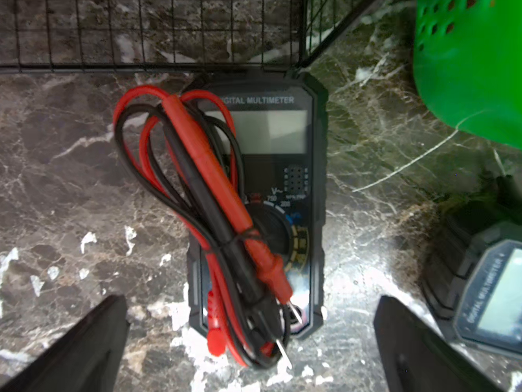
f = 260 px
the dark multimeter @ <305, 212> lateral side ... right
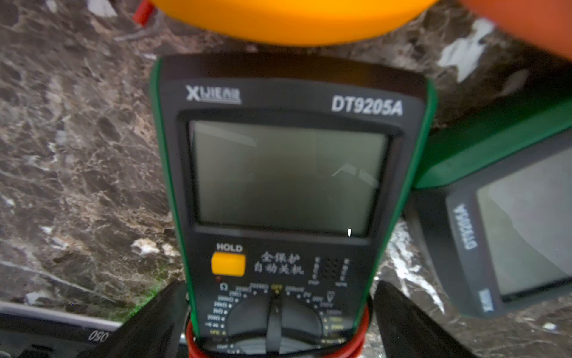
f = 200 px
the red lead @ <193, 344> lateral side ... left
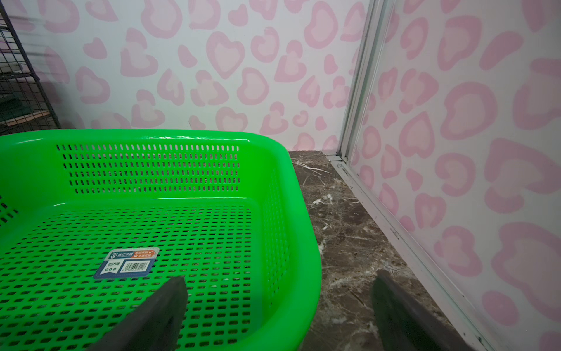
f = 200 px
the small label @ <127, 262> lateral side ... left
